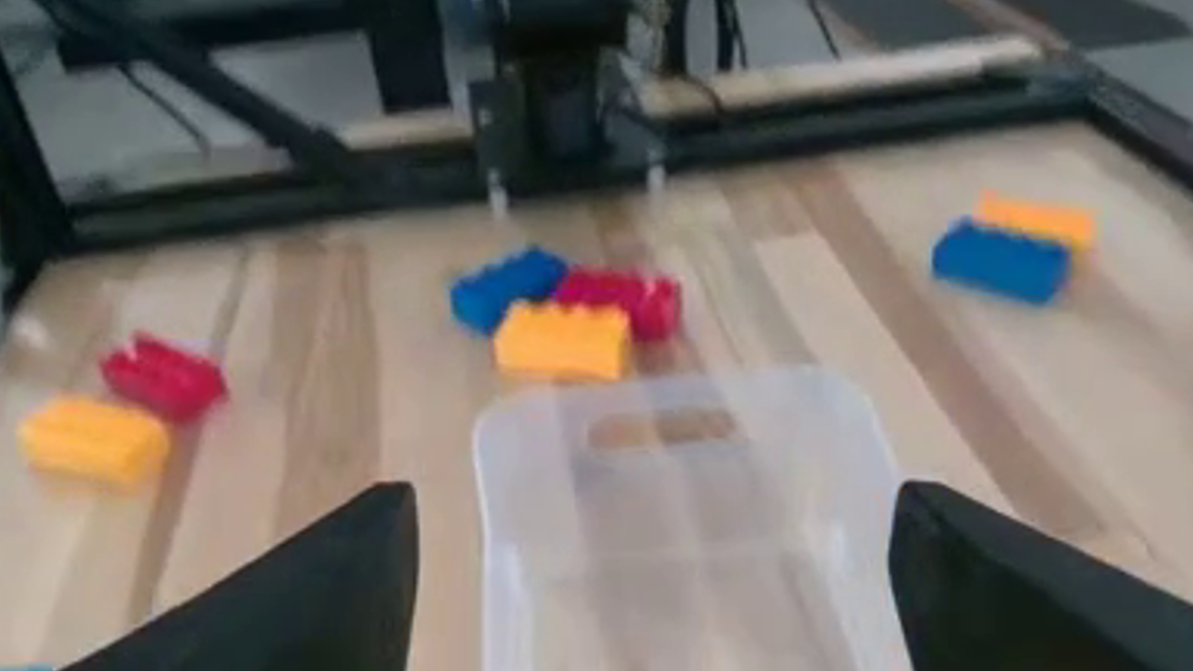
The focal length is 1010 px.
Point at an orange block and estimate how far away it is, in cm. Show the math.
Location: (560, 340)
Endpoints: (495, 337), (628, 345)
Span in the image = √((628 − 495)² + (345 − 337)²) = 133 px
Real span ≈ 7.0 cm
Distance from the camera = focal length × real span / span in the image = 1010 × 7.0 / 133 = 53.2 cm
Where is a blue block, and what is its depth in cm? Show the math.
Location: (989, 259)
Endpoints: (935, 245), (1064, 278)
Span in the image = √((1064 − 935)² + (278 − 245)²) = 133 px
Real span ≈ 6.8 cm
Distance from the camera = focal length × real span / span in the image = 1010 × 6.8 / 133 = 51.6 cm
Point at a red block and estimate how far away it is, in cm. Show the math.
Location: (644, 293)
Endpoints: (554, 295), (677, 312)
Span in the image = √((677 − 554)² + (312 − 295)²) = 124 px
Real span ≈ 6.8 cm
Distance from the camera = focal length × real span / span in the image = 1010 × 6.8 / 124 = 55.4 cm
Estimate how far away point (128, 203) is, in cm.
71.0
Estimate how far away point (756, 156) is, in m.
0.703
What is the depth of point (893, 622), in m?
0.367
